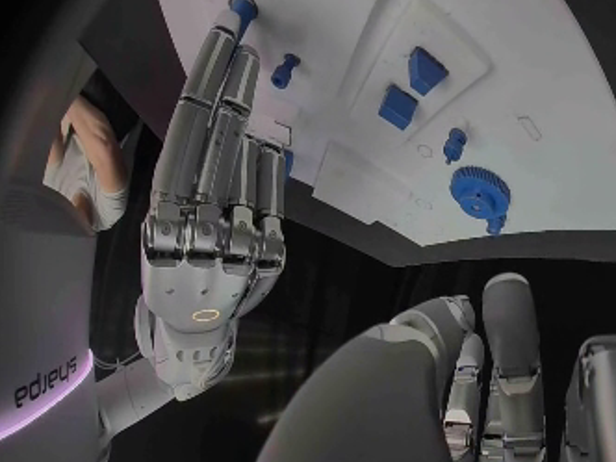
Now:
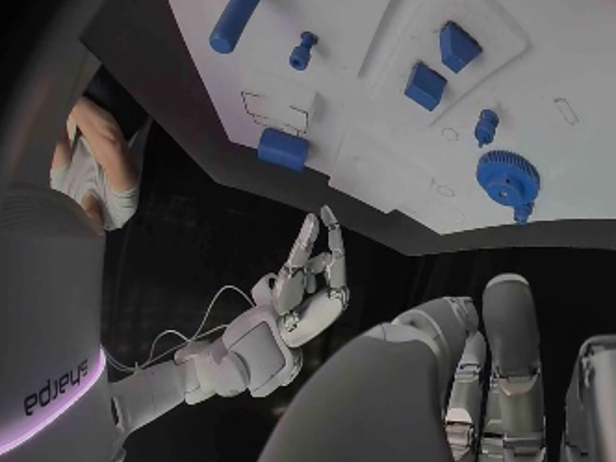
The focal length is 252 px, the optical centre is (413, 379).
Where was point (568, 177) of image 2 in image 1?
[536, 190]
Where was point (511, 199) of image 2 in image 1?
[483, 212]
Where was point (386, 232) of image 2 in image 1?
[370, 243]
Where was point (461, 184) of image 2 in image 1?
[437, 198]
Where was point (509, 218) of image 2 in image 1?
[482, 230]
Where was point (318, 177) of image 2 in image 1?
[302, 187]
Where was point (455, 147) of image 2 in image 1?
[430, 163]
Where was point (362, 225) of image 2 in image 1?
[346, 235]
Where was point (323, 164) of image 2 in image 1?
[307, 175]
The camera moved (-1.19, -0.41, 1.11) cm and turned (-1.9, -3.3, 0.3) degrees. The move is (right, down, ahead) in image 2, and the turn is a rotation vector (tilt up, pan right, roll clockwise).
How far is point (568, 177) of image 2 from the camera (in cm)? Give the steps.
Same point in image 1: (536, 190)
Lens distortion: too large to triangulate
Depth ≈ 16.1 cm
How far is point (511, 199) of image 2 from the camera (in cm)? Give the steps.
Same point in image 1: (483, 212)
Lens distortion: too large to triangulate
Depth ≈ 20.1 cm
